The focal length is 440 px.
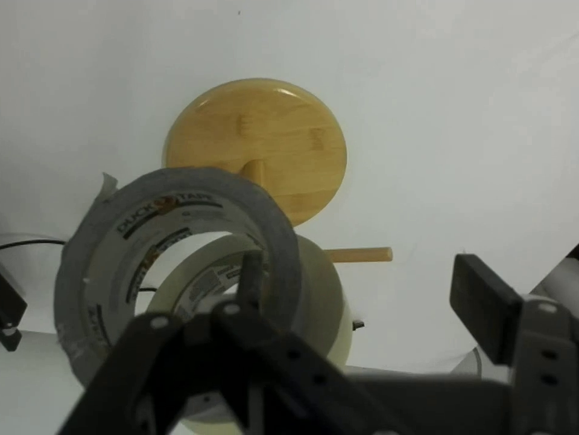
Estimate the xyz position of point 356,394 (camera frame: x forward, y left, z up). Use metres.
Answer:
(0.081, -0.012, -0.032)

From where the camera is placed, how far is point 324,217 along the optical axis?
0.45 meters

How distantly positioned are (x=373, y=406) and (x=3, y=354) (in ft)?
1.96

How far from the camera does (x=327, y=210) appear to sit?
447 millimetres

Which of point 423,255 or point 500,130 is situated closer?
point 500,130

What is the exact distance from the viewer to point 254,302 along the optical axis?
0.419 feet

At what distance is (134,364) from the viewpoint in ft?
0.32

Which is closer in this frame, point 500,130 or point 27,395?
point 500,130

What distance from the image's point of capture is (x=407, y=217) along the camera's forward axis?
46.4cm

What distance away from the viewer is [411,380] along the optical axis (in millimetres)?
96

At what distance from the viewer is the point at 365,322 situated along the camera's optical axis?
1.875 feet

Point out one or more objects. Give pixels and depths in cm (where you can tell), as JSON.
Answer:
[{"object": "masking tape", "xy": [321, 290]}, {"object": "grey roll", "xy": [73, 290], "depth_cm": 16.0}, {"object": "wooden peg", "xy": [362, 255], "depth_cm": 48.9}]

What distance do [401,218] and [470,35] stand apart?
0.18 metres

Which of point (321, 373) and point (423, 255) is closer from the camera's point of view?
point (321, 373)

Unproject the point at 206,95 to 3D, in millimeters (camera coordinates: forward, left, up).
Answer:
(351, 66, 97)

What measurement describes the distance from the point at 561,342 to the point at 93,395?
3.96 inches

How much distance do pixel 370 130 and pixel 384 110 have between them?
0.068 ft

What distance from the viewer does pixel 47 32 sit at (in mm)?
314
